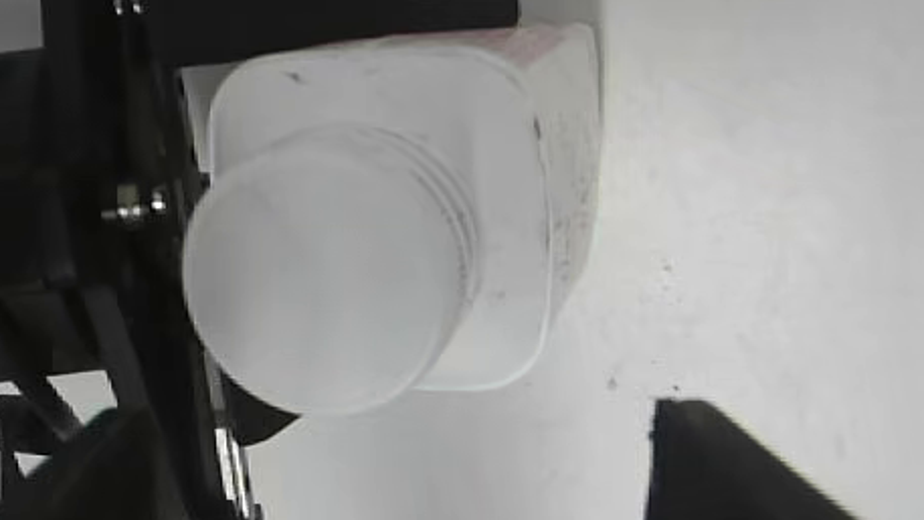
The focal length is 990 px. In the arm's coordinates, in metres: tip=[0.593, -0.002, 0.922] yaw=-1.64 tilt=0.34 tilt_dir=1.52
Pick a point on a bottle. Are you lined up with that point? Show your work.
Bottle: at (520, 207)
Where the gripper would land: (496, 306)
Offset right in the image ≈ 0.002 m
Offset up in the image ≈ 0.015 m
Image right, in the arm's axes = (cos(yaw), sin(yaw)) = (cos(-1.64), sin(-1.64)) = (-0.069, -0.998)
Image up, in the arm's axes = (-sin(yaw), cos(yaw)) = (0.998, -0.069)
Move = offset right * image right + offset up * image up = 0.002 * (-0.069, -0.998) + 0.015 * (0.998, -0.069) = (0.015, -0.003) m
New position = tip + move = (0.593, -0.002) + (0.015, -0.003) = (0.608, -0.005) m
Length of the move = sqrt(0.015^2 + (-0.003)^2) = 0.015 m
Lined up (within 0.02 m)? 0.015 < 0.02, so yes
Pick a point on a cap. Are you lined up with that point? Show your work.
Cap: at (324, 268)
Where the gripper would land: (496, 306)
Offset right in the image ≈ -0.021 m
Offset up in the image ≈ 0.014 m
Image right, in the arm's axes = (cos(yaw), sin(yaw)) = (cos(-1.64), sin(-1.64)) = (-0.069, -0.998)
Image up, in the arm's axes = (-sin(yaw), cos(yaw)) = (0.998, -0.069)
Move = offset right * image right + offset up * image up = -0.021 * (-0.069, -0.998) + 0.014 * (0.998, -0.069) = (0.015, 0.020) m
New position = tip + move = (0.593, -0.002) + (0.015, 0.020) = (0.608, 0.018) m
Length of the move = sqrt(0.015^2 + 0.020^2) = 0.025 m
Lined up (within 0.02 m)? 0.025 >= 0.02, so no
